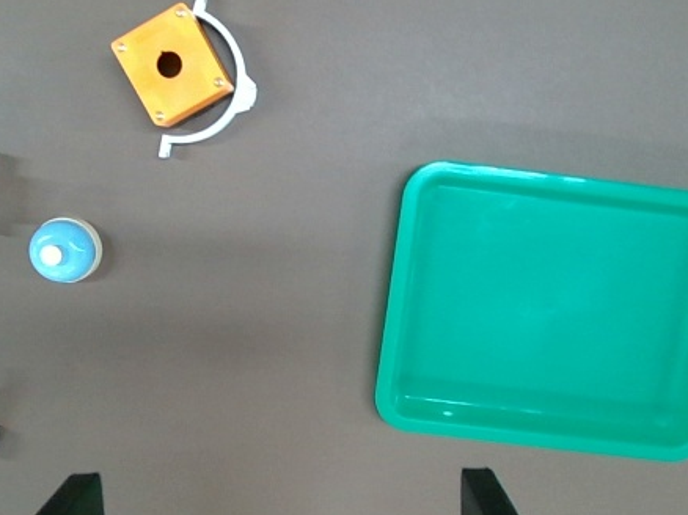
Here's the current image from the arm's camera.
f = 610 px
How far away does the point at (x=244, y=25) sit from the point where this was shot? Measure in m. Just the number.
0.560
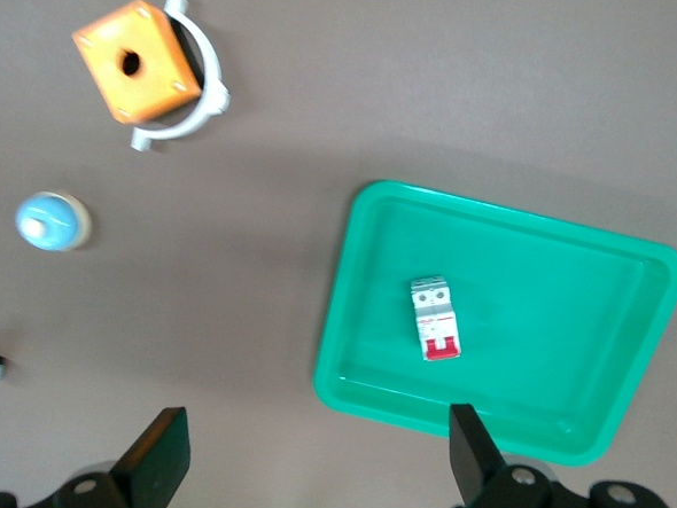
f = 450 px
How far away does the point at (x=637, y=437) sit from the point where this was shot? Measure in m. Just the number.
0.504
